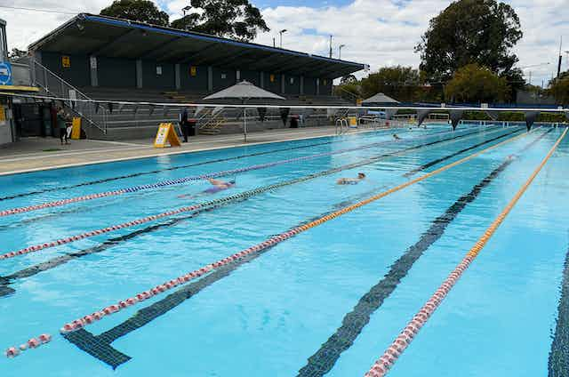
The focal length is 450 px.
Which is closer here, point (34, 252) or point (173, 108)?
point (34, 252)

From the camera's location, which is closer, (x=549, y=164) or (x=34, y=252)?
(x=34, y=252)

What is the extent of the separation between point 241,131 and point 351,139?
625cm

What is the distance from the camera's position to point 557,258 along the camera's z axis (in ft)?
15.0

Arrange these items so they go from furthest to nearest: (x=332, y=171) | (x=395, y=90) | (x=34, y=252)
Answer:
1. (x=395, y=90)
2. (x=332, y=171)
3. (x=34, y=252)

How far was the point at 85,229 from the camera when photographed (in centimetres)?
557

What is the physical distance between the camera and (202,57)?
25.1 m

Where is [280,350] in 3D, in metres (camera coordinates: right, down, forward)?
(-0.03, 1.05, 2.91)

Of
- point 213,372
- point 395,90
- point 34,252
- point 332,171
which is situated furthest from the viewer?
point 395,90

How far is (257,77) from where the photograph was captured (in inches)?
1214

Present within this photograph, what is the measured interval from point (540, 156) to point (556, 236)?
9365mm

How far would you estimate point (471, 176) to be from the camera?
986cm

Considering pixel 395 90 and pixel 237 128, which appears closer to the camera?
pixel 237 128

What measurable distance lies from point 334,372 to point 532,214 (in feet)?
16.3

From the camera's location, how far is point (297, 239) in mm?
5180

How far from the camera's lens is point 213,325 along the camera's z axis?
3.21 metres

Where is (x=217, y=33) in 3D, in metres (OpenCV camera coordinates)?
(-6.30, -14.55, 42.06)

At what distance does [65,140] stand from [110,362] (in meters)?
14.3

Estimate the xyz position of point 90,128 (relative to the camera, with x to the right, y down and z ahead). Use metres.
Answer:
(-7.38, -2.28, 17.03)

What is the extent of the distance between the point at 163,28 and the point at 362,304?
19.6 metres

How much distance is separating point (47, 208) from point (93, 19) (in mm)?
13031

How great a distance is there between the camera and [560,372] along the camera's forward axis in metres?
2.62

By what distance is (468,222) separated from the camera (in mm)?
5969
